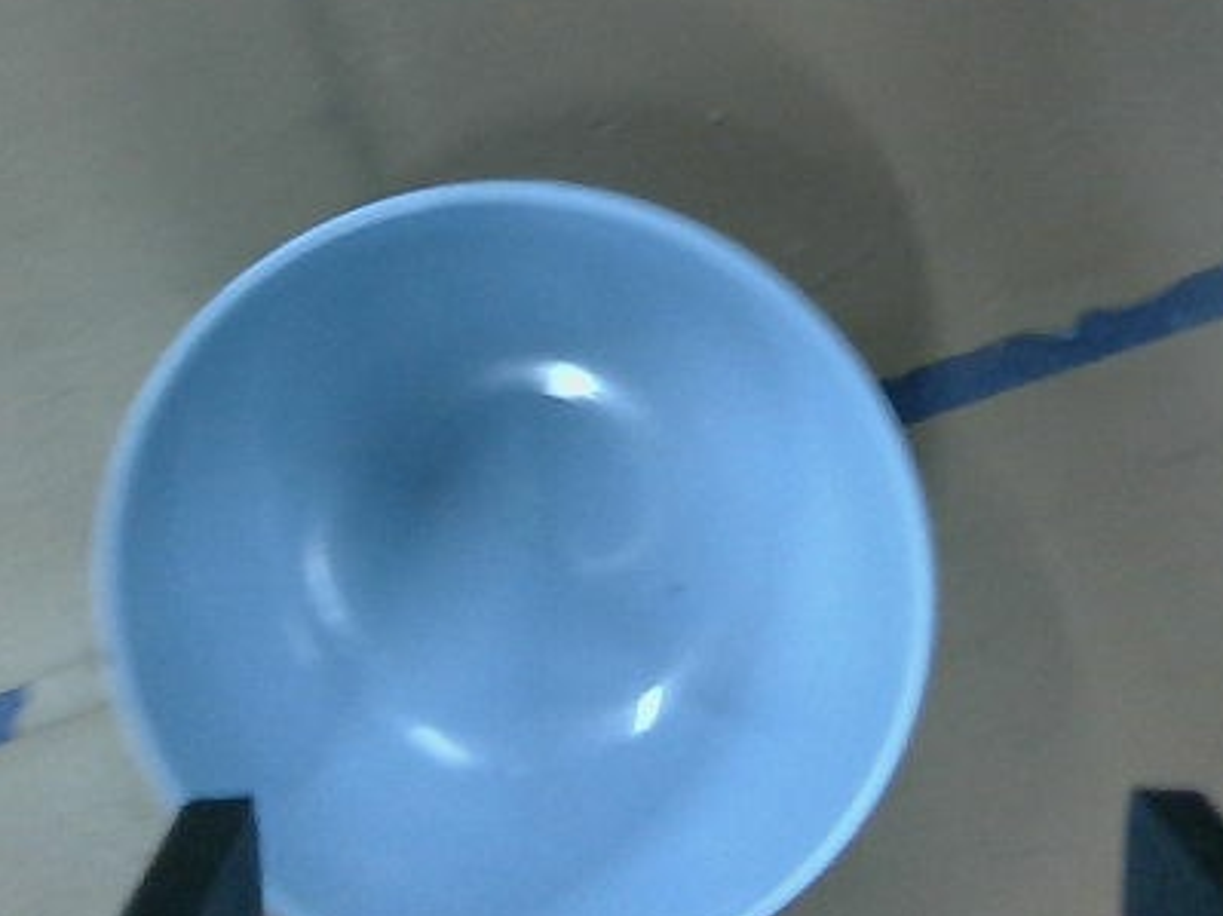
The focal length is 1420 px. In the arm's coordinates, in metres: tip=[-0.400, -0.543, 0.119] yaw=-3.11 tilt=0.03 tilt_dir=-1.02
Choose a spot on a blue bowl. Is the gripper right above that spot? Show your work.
Blue bowl: at (510, 565)
Where the gripper would land: (663, 552)
Gap right in the image ≈ -0.030 m
Gap up in the image ≈ -0.003 m
Image right, in the arm's axes = (cos(yaw), sin(yaw)) = (cos(-3.11), sin(-3.11)) = (-1.000, -0.032)
Image up, in the arm's axes = (-sin(yaw), cos(yaw)) = (0.032, -1.000)
Move = gap right × image right + gap up × image up = -0.030 × (-1.000, -0.032) + (-0.003) × (0.032, -1.000) = (0.030, 0.004) m
Goal = tip + move = (-0.400, -0.543) + (0.030, 0.004) = (-0.370, -0.539) m
Distance to move = √(0.030² + 0.004²) = 0.030 m
Lined up (within 0.02 m)? 0.030 ≥ 0.02, so no
